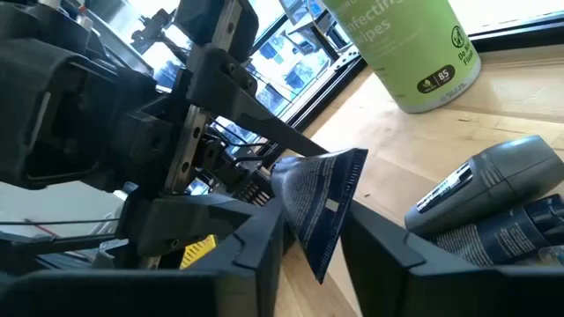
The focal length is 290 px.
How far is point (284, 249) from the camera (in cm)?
34.8
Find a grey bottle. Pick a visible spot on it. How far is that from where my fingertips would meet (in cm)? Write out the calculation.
Where the fingertips would meet: pixel (315, 207), depth ≈ 10.9 cm
Grey bottle: pixel (480, 190), depth ≈ 18.9 cm
Ahead = object depth - fingertip depth = 18.9 - 10.9 = 8.0 cm
Right of the fingertips ≈ 11.9 cm
Down from the fingertips ≈ 0.3 cm
Straight-line distance = √(ahead² + right² + down²) = √(8.0² + 11.9² + 0.3²) = 14.3 cm
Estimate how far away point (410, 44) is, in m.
0.298
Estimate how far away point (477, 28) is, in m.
0.359
